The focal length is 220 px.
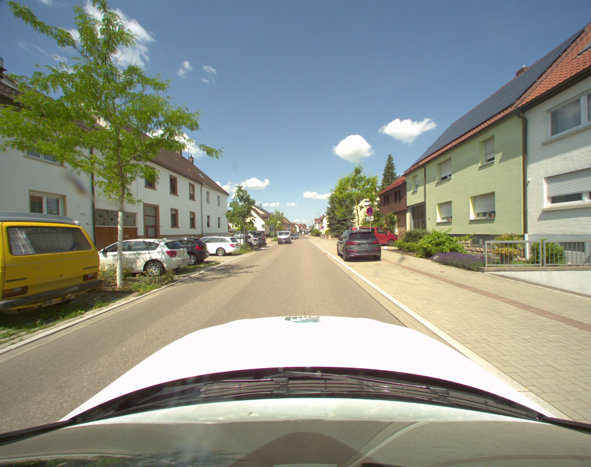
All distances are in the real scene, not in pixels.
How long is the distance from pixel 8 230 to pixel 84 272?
1.45 m

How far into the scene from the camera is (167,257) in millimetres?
8466

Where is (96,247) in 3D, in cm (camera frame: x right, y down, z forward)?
(-484, 35, 526)

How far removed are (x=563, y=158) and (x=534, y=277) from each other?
4981 mm

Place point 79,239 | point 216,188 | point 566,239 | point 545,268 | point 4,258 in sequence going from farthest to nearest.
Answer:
point 216,188, point 566,239, point 545,268, point 79,239, point 4,258

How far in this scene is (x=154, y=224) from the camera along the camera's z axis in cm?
1843

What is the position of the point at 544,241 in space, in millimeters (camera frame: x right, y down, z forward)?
(8348, 322, 7553)

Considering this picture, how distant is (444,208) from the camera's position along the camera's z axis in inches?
631

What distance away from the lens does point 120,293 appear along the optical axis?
20.0 ft

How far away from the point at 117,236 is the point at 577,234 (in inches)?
622

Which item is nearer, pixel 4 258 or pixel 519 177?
pixel 4 258

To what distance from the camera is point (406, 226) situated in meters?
22.0

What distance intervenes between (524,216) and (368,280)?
8.84 m

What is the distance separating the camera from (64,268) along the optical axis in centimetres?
445

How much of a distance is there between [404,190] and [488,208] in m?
10.2

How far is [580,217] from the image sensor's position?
314 inches

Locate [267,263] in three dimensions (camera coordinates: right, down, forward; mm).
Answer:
(-1637, 1584, 11399)

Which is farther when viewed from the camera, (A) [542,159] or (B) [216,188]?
(B) [216,188]

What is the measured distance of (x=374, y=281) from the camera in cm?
674

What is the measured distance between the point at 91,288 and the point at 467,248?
17.3m

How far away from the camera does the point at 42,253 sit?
13.6 feet

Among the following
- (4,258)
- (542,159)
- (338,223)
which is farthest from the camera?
(338,223)

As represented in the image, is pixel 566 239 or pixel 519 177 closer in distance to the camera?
pixel 566 239
